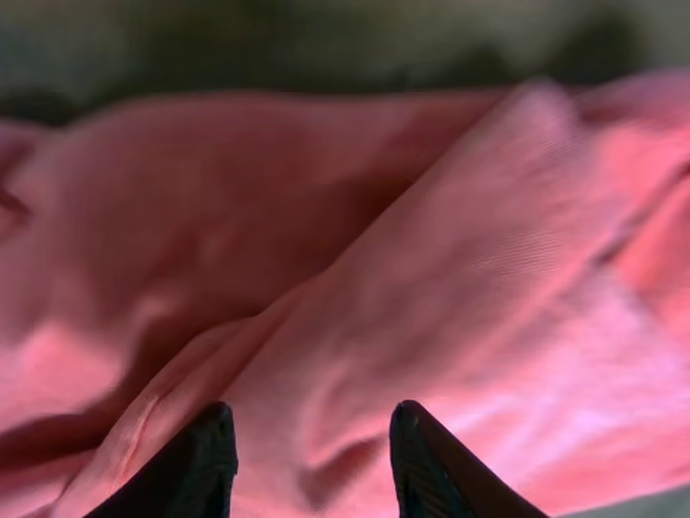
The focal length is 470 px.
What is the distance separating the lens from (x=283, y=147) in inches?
5.81

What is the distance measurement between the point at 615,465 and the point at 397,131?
156mm

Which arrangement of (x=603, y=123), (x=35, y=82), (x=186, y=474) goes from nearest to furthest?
(x=186, y=474) < (x=35, y=82) < (x=603, y=123)

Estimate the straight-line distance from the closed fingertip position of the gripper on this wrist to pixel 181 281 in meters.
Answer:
0.074

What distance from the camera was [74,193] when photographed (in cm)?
13.6

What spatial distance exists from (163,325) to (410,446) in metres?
0.097

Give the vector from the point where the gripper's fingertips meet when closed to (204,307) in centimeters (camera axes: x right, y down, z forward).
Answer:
(-3.9, -1.8, 5.5)

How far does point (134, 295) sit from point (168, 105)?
0.197 ft

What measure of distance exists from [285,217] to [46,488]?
11.5cm

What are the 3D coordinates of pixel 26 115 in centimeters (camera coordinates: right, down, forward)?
(-9.5, -4.3, 13.2)

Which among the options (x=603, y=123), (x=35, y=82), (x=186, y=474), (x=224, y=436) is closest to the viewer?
(x=186, y=474)

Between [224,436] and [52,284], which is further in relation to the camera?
[52,284]

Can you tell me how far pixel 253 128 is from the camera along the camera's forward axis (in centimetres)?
14.5

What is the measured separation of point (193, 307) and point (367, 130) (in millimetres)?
80

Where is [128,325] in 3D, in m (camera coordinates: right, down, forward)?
(-0.069, 0.021, 0.144)

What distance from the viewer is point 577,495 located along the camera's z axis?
0.621 ft

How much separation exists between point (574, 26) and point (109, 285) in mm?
176

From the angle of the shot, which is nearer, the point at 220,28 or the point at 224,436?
the point at 224,436

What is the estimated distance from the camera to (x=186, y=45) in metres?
0.138

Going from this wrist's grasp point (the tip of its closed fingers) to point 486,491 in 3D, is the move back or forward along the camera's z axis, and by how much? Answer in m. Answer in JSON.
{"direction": "back", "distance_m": 0.033}

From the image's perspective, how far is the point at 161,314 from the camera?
0.480ft

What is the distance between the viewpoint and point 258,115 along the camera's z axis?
0.144 m

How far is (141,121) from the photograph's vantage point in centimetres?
13.7

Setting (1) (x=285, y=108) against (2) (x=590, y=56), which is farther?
(2) (x=590, y=56)

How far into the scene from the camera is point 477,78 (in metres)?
0.159

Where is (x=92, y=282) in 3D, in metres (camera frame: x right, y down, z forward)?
(-0.079, 0.007, 0.140)

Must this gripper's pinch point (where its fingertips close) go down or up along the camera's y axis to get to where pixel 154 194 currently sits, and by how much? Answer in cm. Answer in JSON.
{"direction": "up", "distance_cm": 5.4}
